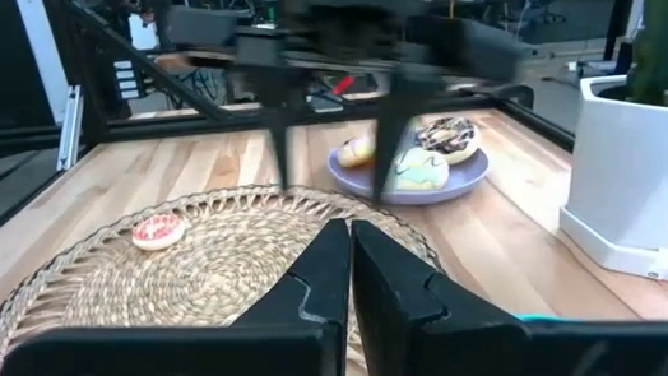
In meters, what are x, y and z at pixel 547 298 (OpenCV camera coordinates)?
(0.164, 0.085, 0.326)

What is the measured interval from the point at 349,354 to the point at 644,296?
0.758 feet

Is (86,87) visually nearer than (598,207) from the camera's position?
No

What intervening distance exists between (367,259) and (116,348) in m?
0.06

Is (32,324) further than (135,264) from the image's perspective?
No

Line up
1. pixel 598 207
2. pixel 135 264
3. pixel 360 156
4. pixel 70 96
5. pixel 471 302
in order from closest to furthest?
pixel 471 302 < pixel 598 207 < pixel 135 264 < pixel 360 156 < pixel 70 96

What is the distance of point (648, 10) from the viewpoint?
0.30 meters

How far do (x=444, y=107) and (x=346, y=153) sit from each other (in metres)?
0.32

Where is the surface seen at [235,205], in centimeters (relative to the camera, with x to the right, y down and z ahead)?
(-11.4, 2.0, 47.3)

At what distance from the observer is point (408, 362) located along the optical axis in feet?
0.21

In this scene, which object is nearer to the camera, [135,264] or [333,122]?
[135,264]

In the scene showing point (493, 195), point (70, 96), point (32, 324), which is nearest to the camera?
point (32, 324)

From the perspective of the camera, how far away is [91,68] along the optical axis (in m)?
0.68

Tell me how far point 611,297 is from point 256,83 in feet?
1.01

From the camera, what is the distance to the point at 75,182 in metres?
0.58

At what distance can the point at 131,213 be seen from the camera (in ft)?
1.58

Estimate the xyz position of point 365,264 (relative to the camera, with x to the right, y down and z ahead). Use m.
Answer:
(0.006, 0.016, 0.088)

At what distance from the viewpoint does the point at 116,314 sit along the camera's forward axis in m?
0.33

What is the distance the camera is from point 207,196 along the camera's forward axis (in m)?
0.49

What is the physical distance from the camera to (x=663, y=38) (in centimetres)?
30.0

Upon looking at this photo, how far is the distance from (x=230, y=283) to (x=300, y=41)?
0.22m

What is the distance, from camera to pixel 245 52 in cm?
20.8

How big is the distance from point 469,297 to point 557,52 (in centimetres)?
476.4
